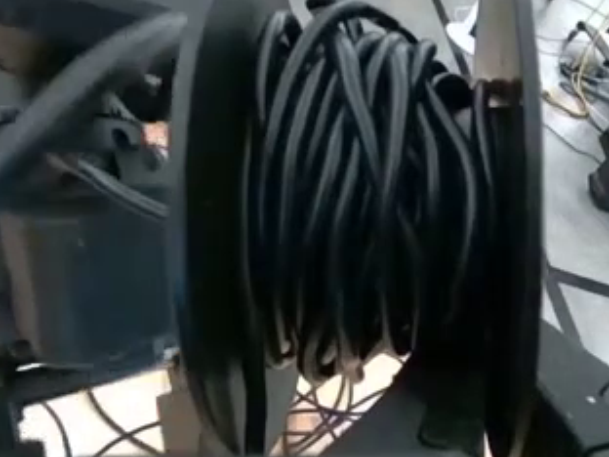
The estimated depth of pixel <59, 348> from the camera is 169 mm.
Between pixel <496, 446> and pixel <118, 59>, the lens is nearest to pixel <496, 446>.
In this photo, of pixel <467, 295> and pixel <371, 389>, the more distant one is pixel <371, 389>.
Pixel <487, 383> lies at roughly 79 mm from the camera.
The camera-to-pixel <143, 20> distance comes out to 151 mm.
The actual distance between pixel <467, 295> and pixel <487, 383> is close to 12 mm.
